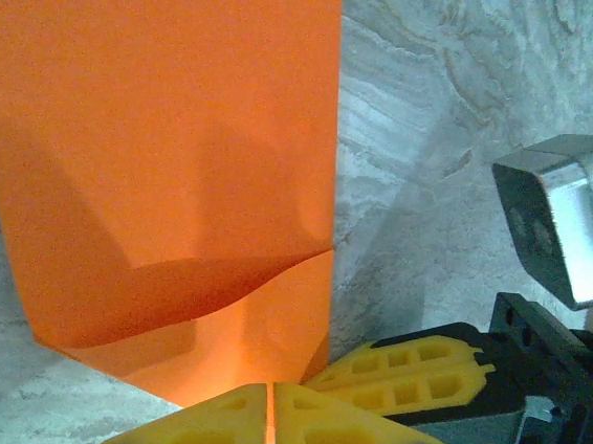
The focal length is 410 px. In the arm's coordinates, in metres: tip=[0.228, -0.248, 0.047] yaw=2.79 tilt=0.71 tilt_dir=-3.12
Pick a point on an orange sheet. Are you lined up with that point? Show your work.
Orange sheet: pixel (158, 133)
Where the gripper would land, going straight down: (206, 362)
Offset right in the picture ≈ -0.009 m
Offset up in the picture ≈ 0.060 m
Picture right, in the arm's axes = (cos(yaw), sin(yaw)) = (cos(2.79), sin(2.79)) = (-0.939, 0.344)
Picture up, in the arm's axes = (-sin(yaw), cos(yaw)) = (-0.344, -0.939)
Move = offset right × picture right + offset up × picture up = -0.009 × (-0.939, 0.344) + 0.060 × (-0.344, -0.939) = (-0.012, -0.059) m
Goal = tip + move = (0.228, -0.248) + (-0.012, -0.059) = (0.216, -0.307) m
Length of the move = √((-0.012)² + (-0.059)²) = 0.060 m
Lined up (within 0.02 m)? 0.060 ≥ 0.02, so no
